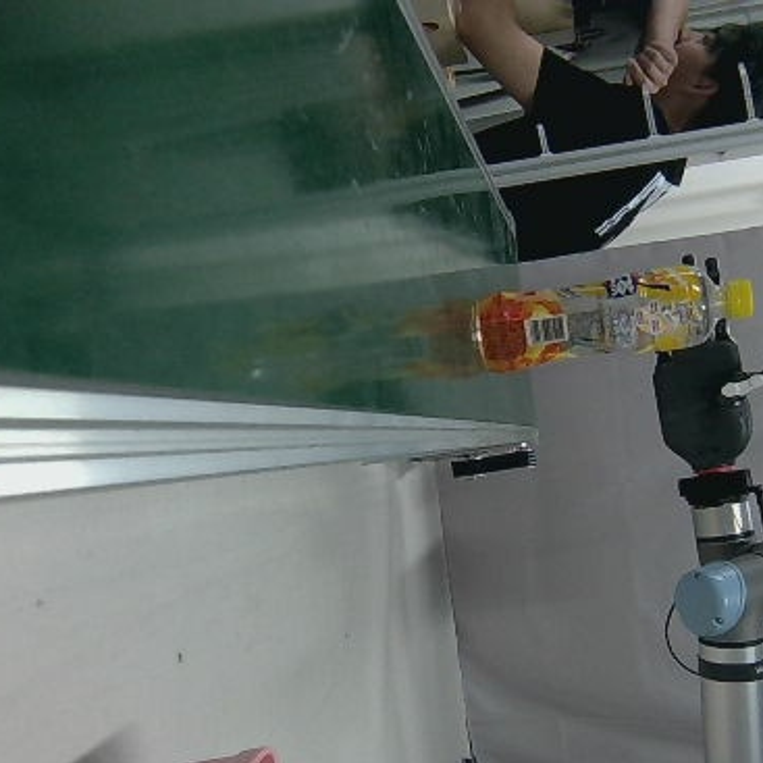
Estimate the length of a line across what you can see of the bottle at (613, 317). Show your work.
Actual size: about 6.2 cm
Edges: (607, 281), (620, 350)
Size in the image = sqrt((620 - 607)^2 + (350 - 281)^2) = 70 px
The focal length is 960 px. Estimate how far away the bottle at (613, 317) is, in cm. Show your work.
Distance = focal length * actual size / size in the image = 960 * 6.2 / 70 = 85.0 cm
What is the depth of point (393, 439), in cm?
44.5
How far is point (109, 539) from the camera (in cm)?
56.8
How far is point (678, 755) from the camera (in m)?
1.573
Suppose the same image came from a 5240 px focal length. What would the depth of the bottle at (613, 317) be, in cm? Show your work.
Distance = focal length * actual size / size in the image = 5240 * 6.2 / 70 = 464.1 cm
